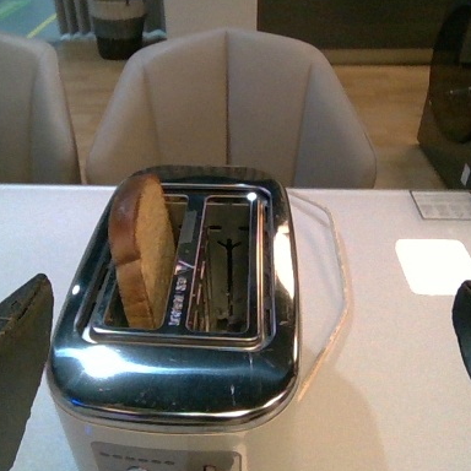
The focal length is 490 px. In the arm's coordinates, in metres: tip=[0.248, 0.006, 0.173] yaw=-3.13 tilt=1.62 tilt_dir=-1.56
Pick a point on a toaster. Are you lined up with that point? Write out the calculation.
Toaster: at (177, 371)
Going straight down, the gripper lands: below the picture
Error right in the picture ≈ -0.032 m
Error up in the picture ≈ 0.115 m
Picture right, in the arm's axes = (cos(yaw), sin(yaw)) = (cos(-3.13), sin(-3.13)) = (-1.000, -0.012)
Picture up, in the arm's axes = (-sin(yaw), cos(yaw)) = (0.012, -1.000)
Move = error right · picture right + error up · picture up = -0.032 · (-1.000, -0.012) + 0.115 · (0.012, -1.000) = (0.033, -0.115) m
New position = tip + move = (0.248, 0.006) + (0.033, -0.115) = (0.281, -0.109) m
Distance to move = √(0.033² + (-0.115)²) = 0.120 m
Lined up (within 0.02 m)? 0.120 ≥ 0.02, so no
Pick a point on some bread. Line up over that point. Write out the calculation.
Bread: at (142, 247)
Going straight down, the gripper lands: below the picture
Error right in the picture ≈ -0.058 m
Error up in the picture ≈ 0.190 m
Picture right, in the arm's axes = (cos(yaw), sin(yaw)) = (cos(-3.13), sin(-3.13)) = (-1.000, -0.012)
Picture up, in the arm's axes = (-sin(yaw), cos(yaw)) = (0.012, -1.000)
Move = error right · picture right + error up · picture up = -0.058 · (-1.000, -0.012) + 0.190 · (0.012, -1.000) = (0.060, -0.189) m
New position = tip + move = (0.248, 0.006) + (0.060, -0.189) = (0.308, -0.183) m
Distance to move = √(0.060² + (-0.189)²) = 0.198 m
Lined up already (within 0.02 m)? 0.198 ≥ 0.02, so no
